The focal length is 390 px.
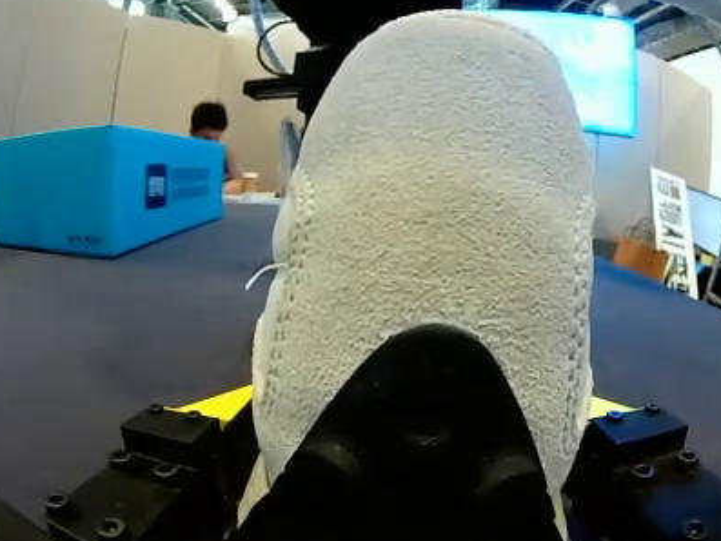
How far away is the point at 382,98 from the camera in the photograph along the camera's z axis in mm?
77

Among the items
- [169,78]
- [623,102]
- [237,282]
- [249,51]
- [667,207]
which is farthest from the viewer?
[249,51]

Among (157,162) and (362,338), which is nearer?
(362,338)

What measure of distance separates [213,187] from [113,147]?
31.9 centimetres

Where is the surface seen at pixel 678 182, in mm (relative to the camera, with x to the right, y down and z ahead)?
(2021, -538, 1792)

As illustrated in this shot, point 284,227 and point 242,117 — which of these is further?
point 242,117

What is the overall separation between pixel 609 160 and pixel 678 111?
87.5 cm

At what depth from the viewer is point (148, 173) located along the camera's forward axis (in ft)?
1.351

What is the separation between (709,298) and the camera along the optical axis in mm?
1510

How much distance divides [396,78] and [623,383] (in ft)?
0.633

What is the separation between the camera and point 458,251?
72mm

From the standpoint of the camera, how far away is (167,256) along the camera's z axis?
15.21 inches

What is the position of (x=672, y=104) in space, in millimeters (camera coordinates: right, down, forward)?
(2113, -1120, 1794)

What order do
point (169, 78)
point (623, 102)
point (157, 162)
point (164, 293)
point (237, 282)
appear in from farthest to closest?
point (169, 78) → point (623, 102) → point (157, 162) → point (237, 282) → point (164, 293)

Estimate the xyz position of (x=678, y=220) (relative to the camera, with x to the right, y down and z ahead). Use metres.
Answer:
(1.941, -0.276, 1.755)

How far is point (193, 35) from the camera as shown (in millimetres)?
2128

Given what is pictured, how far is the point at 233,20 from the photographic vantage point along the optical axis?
4.543m

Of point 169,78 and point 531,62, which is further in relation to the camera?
point 169,78

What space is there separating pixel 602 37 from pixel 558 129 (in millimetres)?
2079

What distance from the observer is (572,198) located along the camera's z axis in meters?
0.071

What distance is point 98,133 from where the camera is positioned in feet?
1.041

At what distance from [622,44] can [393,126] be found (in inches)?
83.15

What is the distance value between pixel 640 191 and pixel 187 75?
3.095 metres
